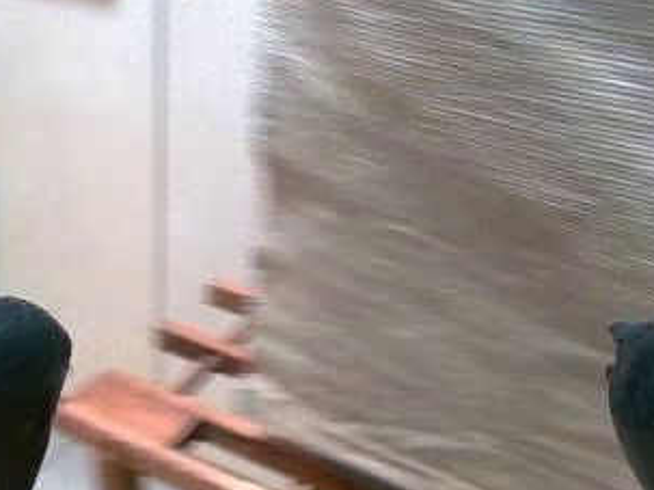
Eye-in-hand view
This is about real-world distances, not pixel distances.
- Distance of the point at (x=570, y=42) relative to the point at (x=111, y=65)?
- The distance is about 74.4 centimeters.
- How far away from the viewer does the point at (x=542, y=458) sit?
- About 26.2 centimeters.
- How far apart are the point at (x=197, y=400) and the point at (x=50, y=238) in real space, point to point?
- Roughly 72.0 centimeters.
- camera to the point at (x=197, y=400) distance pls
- Close to 36.6 centimeters.
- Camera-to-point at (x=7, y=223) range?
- It's 105.2 centimeters away.
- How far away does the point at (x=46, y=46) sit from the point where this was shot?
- I'd estimate 91.4 centimeters.
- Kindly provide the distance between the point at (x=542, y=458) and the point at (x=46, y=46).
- Roughly 79.5 centimeters.
